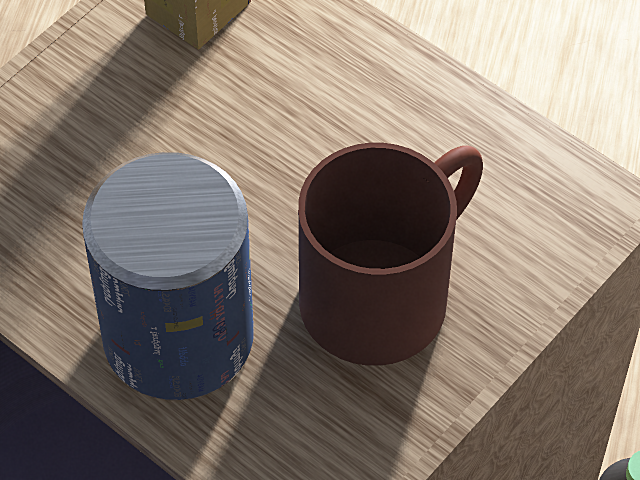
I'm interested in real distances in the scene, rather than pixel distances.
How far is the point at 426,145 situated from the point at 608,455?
65.2cm

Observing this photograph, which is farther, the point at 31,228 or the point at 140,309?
the point at 31,228

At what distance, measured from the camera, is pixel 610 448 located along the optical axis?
5.324 ft

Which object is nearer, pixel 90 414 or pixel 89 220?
pixel 89 220

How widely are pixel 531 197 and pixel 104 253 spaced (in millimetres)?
255

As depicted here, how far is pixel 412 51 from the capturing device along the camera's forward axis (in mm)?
1070

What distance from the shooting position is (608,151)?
5.859 ft

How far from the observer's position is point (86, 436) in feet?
3.619

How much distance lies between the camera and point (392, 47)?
1071 mm

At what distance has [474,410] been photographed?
3.116 feet

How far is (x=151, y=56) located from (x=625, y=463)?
582 millimetres

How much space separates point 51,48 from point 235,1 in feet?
0.338

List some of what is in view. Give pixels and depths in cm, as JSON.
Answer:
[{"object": "mug", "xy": [380, 230], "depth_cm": 99.1}]

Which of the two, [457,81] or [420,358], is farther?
[457,81]

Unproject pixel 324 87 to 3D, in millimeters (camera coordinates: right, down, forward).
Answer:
(2, -82, 1056)

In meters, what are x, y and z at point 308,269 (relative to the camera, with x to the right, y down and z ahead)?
(-0.005, 0.014, 0.924)

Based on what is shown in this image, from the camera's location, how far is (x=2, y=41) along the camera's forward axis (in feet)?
6.078

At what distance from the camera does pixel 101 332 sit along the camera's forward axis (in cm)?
94.3
